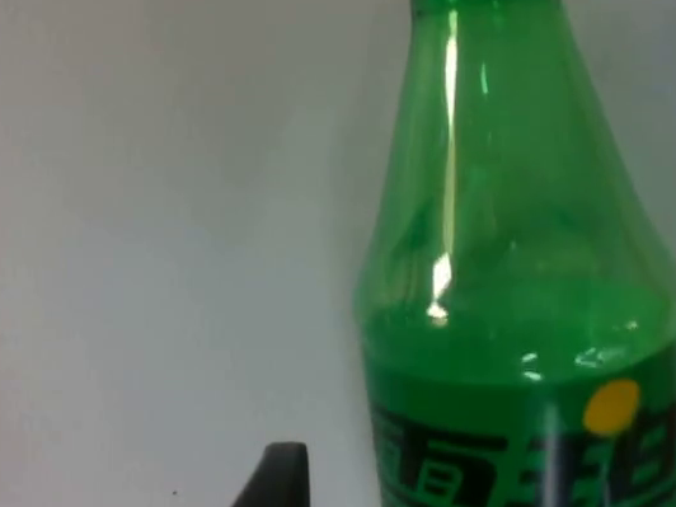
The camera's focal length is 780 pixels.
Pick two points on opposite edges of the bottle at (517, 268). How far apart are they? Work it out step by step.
Physical size: about 6.9 cm
Opposite edges: (363, 271), (674, 265)
Size in pixels = sqrt((674 - 363)^2 + (271 - 265)^2) = 311 px
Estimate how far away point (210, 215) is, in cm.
17.4
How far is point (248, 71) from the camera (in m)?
0.167
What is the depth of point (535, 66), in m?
0.162
